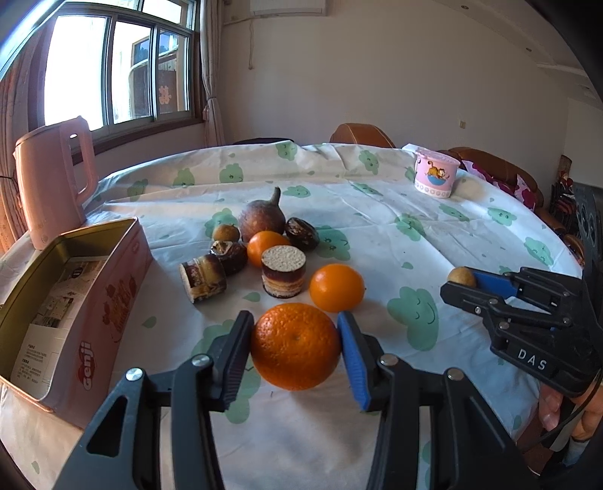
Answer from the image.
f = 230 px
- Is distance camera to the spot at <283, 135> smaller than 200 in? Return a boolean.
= True
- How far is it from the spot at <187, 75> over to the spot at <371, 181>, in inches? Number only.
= 87.7
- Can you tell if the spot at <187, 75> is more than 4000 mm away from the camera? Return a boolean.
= False
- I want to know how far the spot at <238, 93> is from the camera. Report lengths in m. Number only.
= 1.971
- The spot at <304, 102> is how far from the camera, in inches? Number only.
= 79.4
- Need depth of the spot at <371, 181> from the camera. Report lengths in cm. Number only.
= 42.8
